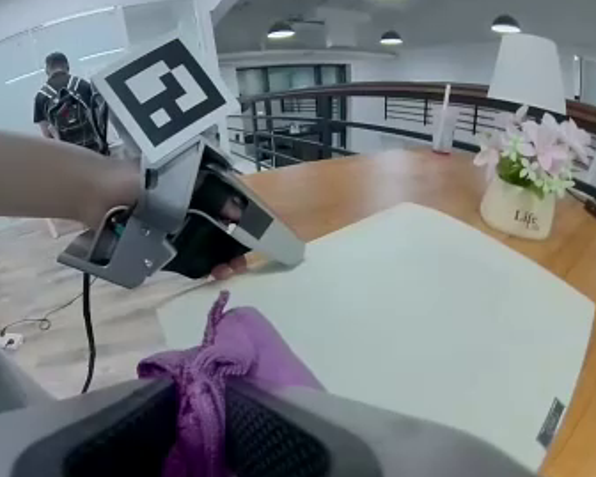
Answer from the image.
Camera distance of the cloth at (206, 406)?
Answer:
0.094 metres.
Can you tell how far the spot at pixel (309, 293) is from the camera?
Answer:
0.214 metres.
Looking at this photo, what's the depth of the spot at pixel (59, 357)?
Answer:
0.888 metres.
Which one is closer to the lens, the spot at pixel (444, 249) or the spot at pixel (52, 451), in this image?
Answer:
The spot at pixel (52, 451).
I'd like to know the distance between the cloth at (206, 406) and the spot at pixel (80, 183).
Answer:
0.165 metres.
